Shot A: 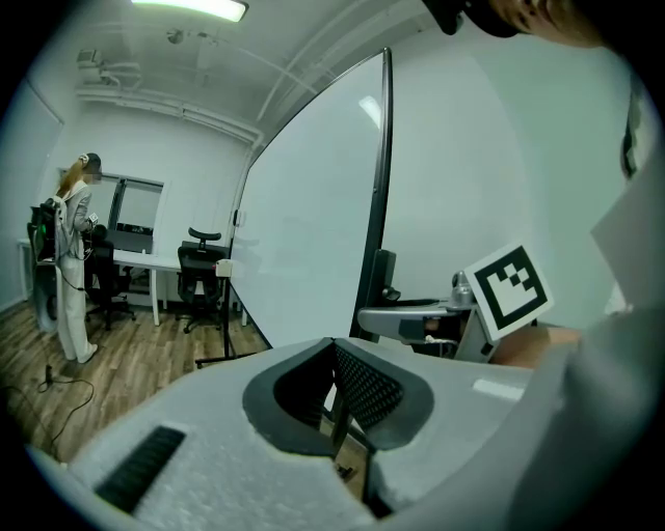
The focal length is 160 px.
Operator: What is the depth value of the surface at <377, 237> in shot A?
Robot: 0.20 m.
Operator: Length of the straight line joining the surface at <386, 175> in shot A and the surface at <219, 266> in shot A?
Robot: It's about 1.10 m.
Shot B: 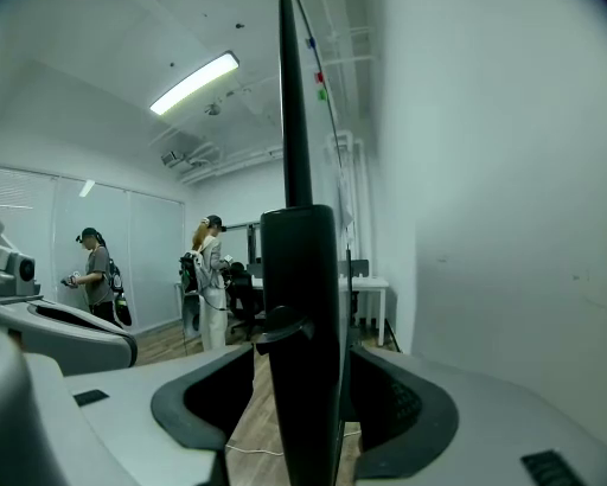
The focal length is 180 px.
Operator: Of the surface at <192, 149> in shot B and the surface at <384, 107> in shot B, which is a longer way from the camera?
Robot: Farther: the surface at <192, 149> in shot B
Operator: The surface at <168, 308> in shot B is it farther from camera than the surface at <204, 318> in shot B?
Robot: Yes.
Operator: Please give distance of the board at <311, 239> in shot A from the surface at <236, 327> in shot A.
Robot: Just about 2.10 m.
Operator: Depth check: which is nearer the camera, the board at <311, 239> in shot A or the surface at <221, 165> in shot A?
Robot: It looks like the board at <311, 239> in shot A is nearer.
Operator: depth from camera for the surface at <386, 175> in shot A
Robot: It's roughly 0.20 m from the lens.
